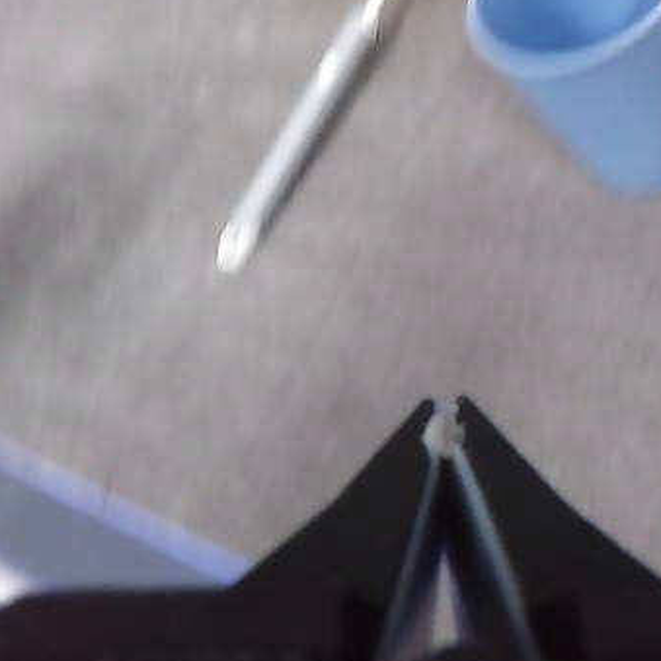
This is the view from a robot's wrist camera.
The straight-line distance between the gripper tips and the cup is 27 cm.
